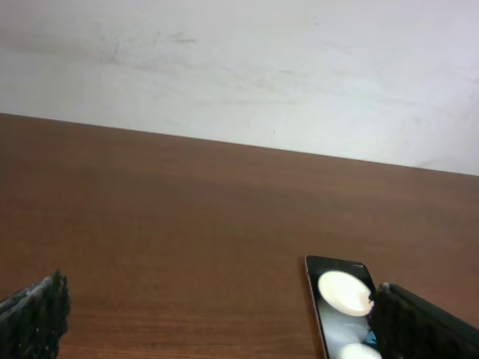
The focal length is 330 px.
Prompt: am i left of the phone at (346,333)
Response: yes

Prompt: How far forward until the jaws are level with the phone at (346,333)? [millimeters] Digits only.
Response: 131

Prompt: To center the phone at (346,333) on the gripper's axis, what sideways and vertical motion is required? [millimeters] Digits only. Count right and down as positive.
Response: (107, 176)

